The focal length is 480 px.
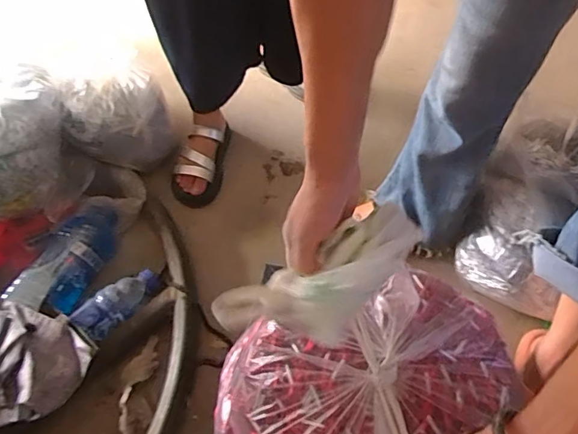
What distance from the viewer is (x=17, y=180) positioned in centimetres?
88.6

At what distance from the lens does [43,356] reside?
797 mm

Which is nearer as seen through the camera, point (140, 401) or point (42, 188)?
point (140, 401)

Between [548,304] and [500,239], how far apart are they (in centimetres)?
13.1

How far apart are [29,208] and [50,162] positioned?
92 millimetres

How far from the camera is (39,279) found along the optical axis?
0.88 metres

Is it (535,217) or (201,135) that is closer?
(535,217)

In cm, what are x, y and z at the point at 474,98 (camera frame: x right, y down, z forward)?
(24.0, -15.3, 59.2)

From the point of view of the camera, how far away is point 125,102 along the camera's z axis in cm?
99.5

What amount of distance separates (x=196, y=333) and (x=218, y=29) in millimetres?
601

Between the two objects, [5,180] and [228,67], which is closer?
[5,180]

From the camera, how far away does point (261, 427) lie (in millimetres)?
475

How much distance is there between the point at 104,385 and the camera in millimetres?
839

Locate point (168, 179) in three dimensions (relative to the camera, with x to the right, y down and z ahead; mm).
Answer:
(-253, -82, 1050)

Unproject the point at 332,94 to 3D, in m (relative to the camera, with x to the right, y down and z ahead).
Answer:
(0.037, -0.101, 0.391)

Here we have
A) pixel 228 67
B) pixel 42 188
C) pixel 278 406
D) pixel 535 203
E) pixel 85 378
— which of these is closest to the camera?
pixel 278 406

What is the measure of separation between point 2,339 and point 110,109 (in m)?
0.45

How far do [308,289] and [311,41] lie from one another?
0.665ft

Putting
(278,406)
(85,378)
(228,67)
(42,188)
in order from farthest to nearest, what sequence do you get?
(228,67), (42,188), (85,378), (278,406)

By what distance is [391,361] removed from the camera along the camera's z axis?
0.46 m

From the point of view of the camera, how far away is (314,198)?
427 mm

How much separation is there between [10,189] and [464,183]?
0.78 metres

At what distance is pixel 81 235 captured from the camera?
941 mm
